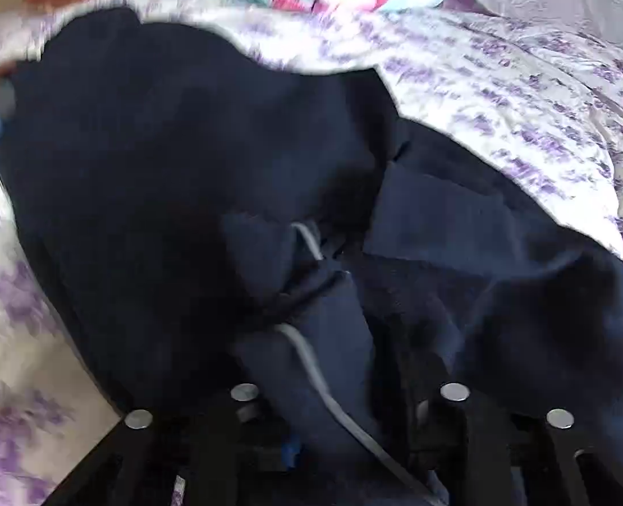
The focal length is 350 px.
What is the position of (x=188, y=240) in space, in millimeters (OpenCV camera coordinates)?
(-50, -5, 138)

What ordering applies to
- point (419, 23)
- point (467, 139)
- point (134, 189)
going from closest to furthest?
1. point (134, 189)
2. point (467, 139)
3. point (419, 23)

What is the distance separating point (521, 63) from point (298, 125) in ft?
1.60

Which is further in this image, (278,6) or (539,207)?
(278,6)

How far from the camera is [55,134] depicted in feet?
0.57

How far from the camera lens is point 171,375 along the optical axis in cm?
10.7

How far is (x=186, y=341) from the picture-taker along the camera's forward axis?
11.4 centimetres

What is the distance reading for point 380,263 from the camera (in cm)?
13.9

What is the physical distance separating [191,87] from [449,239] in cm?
18.3

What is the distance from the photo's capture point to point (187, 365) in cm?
10.9

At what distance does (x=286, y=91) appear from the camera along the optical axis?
22.2 cm

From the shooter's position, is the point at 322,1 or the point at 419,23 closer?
the point at 322,1

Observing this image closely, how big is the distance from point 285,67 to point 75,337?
28.0 centimetres

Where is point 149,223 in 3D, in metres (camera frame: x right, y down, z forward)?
(-0.072, -0.012, 0.144)

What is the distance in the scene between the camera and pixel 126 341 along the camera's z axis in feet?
0.36

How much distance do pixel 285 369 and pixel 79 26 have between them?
34.0 centimetres

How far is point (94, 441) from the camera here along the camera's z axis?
88 millimetres
